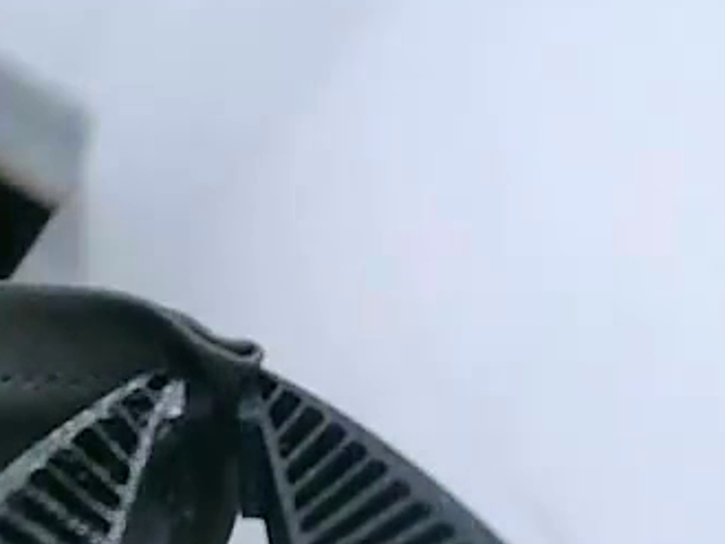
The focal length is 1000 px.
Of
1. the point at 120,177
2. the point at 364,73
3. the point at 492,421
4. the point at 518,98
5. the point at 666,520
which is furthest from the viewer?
the point at 120,177

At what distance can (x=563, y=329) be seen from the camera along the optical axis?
67.5 centimetres

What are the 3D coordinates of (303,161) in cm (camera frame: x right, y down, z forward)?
(-6.5, -12.0, 108.3)

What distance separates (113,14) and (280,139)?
28.4 cm

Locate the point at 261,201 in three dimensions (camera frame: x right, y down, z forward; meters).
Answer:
(-0.114, -0.079, 1.118)

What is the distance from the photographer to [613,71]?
75.0 cm

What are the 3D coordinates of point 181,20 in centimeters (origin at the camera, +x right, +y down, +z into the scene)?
(-22.5, -31.3, 122.4)

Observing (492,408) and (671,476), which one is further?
(492,408)

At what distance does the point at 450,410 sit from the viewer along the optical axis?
0.72 meters

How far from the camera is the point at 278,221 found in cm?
106.1

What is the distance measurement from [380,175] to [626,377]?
387 mm

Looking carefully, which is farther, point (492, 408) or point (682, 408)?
point (492, 408)

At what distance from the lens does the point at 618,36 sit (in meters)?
0.77

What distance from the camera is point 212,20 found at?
1.22 metres

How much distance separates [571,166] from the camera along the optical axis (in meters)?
0.74

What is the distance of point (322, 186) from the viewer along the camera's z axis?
3.349ft

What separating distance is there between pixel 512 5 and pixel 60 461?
84.3 cm

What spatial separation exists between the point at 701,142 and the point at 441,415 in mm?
255

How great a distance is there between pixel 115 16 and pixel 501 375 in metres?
0.77

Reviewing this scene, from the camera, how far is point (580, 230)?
70.4cm

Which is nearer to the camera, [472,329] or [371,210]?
[472,329]

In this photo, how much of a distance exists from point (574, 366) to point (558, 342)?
0.03 metres

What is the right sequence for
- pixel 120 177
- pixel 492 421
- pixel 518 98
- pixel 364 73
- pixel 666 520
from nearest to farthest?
pixel 666 520, pixel 492 421, pixel 518 98, pixel 364 73, pixel 120 177
